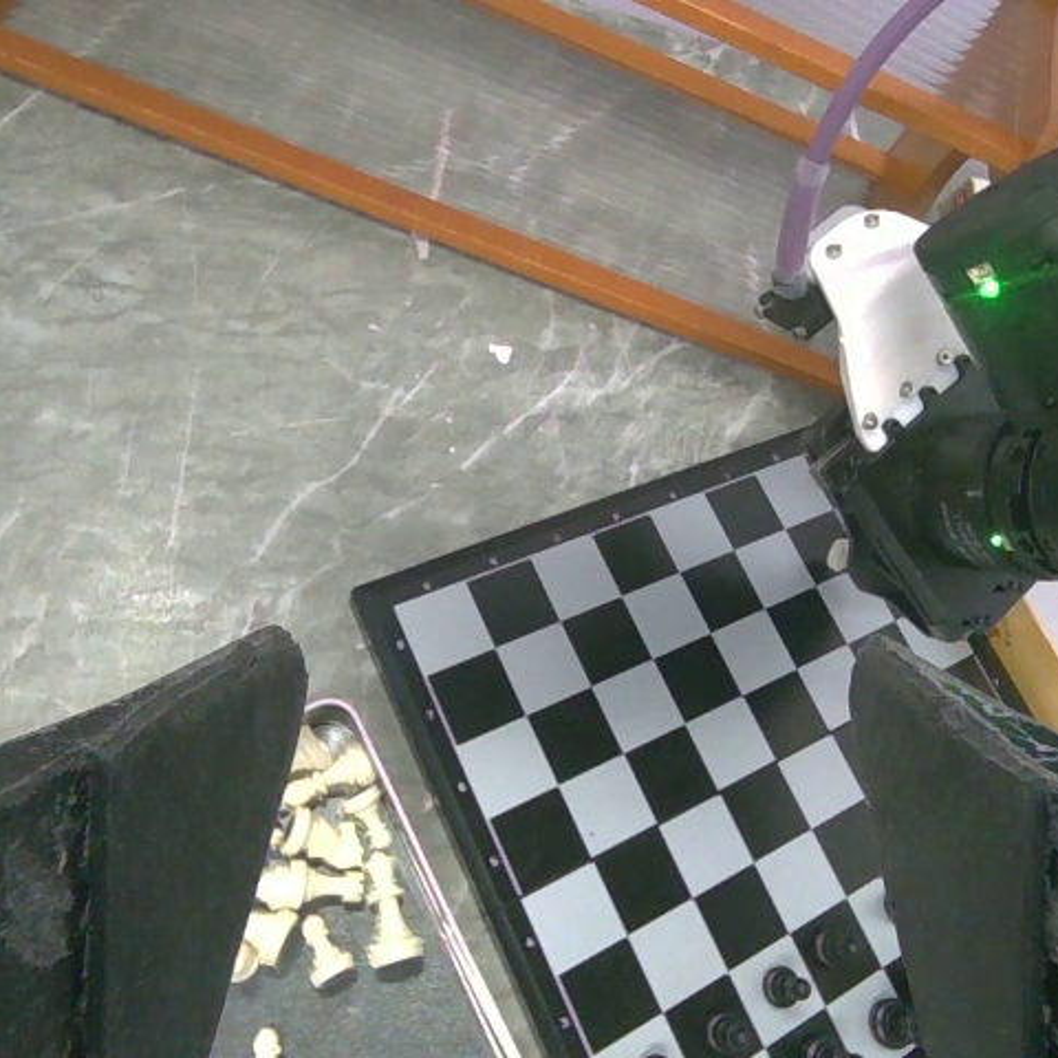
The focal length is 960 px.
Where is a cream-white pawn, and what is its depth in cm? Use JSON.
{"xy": [397, 946], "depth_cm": 35.8}
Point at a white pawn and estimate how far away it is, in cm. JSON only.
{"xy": [331, 964], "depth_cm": 34.5}
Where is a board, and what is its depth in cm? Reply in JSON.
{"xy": [611, 651], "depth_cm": 41.9}
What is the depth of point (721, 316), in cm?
50.1
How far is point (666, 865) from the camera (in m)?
0.39
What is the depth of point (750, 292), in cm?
54.1
